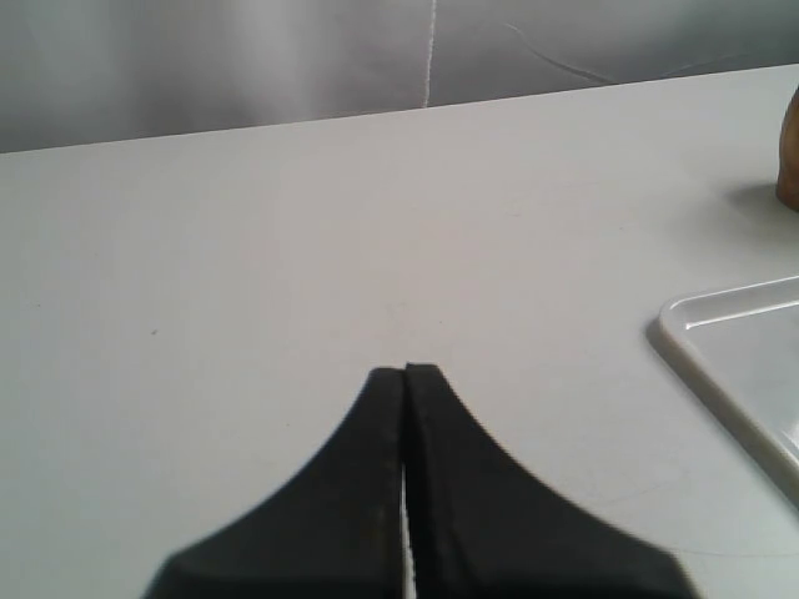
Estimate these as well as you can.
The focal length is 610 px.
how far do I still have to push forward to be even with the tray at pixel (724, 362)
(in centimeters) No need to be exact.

21 cm

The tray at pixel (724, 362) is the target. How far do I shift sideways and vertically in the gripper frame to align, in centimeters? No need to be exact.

right: 18 cm, down: 10 cm

